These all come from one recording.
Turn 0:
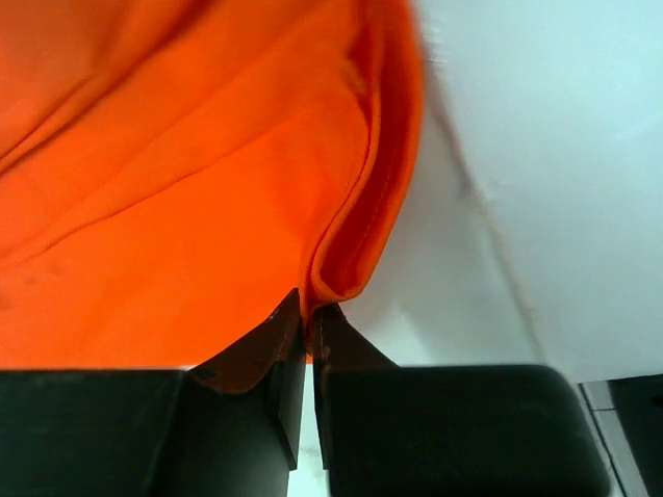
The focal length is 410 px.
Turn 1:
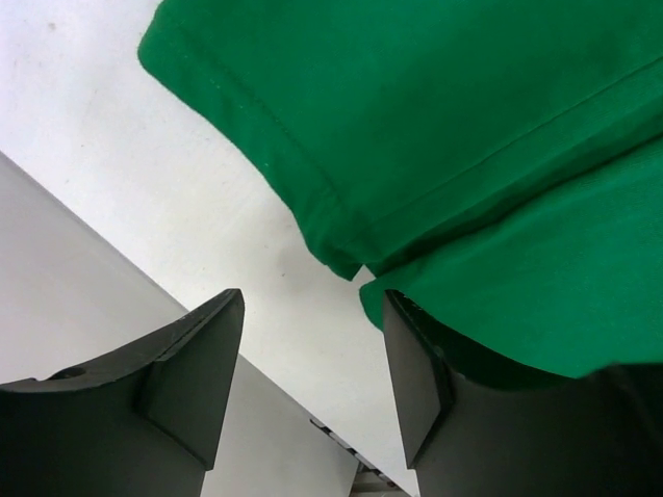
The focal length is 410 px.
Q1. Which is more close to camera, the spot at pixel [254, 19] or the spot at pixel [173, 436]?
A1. the spot at pixel [173, 436]

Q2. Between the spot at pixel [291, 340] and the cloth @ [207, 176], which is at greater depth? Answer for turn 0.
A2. the cloth @ [207, 176]

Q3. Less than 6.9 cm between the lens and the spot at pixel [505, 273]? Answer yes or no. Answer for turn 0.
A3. no

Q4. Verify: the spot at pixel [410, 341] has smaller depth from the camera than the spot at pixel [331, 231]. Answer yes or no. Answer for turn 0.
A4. no

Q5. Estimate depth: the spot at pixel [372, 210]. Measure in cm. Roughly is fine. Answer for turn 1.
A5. 15 cm

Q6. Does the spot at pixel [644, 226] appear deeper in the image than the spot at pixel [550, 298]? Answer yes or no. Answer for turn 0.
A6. no

